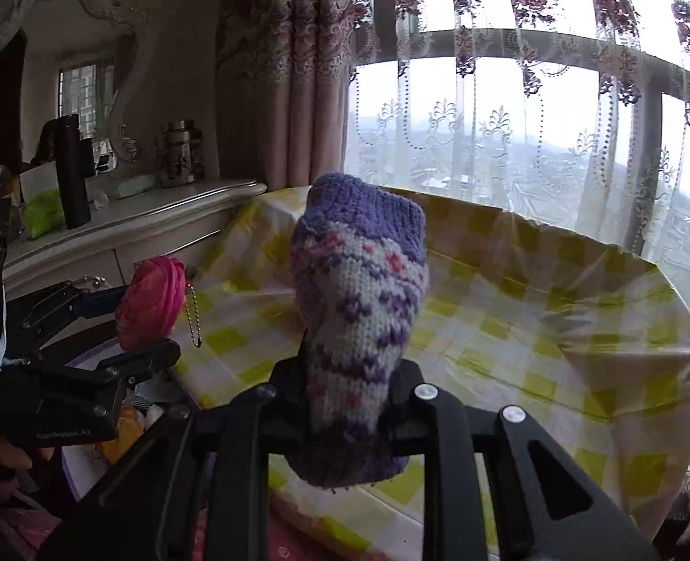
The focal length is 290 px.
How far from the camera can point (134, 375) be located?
4.81 inches

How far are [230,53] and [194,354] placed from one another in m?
0.915

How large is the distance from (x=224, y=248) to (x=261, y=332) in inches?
7.93

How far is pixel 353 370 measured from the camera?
0.080 meters

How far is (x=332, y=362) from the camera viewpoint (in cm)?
8.2

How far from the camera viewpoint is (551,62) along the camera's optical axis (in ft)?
1.154

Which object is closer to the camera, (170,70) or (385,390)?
(385,390)

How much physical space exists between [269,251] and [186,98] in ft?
2.266

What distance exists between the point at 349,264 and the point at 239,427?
2.24 inches

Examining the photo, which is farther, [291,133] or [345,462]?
[291,133]

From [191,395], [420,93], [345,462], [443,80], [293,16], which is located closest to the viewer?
[345,462]

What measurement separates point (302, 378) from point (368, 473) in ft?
0.125

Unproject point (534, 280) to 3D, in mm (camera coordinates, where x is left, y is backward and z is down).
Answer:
(-391, -513, 6)

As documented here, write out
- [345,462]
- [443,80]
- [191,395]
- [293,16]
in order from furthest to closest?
[443,80] → [293,16] → [191,395] → [345,462]

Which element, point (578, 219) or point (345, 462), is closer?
point (345, 462)

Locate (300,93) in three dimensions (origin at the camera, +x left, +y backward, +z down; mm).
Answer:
(101, -546, -410)

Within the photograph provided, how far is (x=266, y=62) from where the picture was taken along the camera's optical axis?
499mm

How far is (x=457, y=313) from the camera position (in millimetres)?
530

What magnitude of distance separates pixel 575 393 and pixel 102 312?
57.6 centimetres

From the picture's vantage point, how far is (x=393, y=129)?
0.695 m

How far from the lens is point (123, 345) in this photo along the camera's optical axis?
149 mm

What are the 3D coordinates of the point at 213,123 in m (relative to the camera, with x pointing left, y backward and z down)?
(0.473, -0.858, -0.552)

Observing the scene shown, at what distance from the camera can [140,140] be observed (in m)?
0.686
